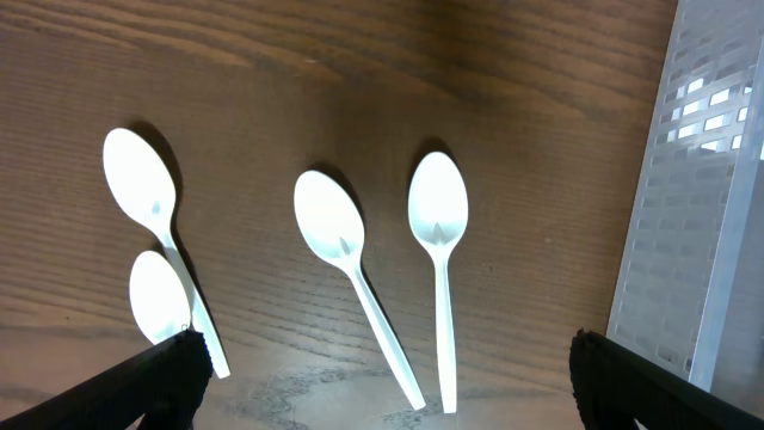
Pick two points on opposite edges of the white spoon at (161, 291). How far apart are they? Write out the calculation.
Real size ≈ 3.6 cm
Opposite edges: (132, 307), (181, 282)
Apparent size = √((181 − 132)² + (307 − 282)²) = 55 px
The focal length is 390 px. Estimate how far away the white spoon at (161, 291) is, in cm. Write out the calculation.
Depth = focal length × real size ÷ apparent size = 390 × 3.6 ÷ 55 = 25.5 cm
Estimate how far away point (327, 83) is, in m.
0.251
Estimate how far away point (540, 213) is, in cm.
25.4
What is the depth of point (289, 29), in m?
0.251
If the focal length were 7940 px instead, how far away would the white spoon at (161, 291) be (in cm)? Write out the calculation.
Depth = focal length × real size ÷ apparent size = 7940 × 3.6 ÷ 55 = 519.7 cm
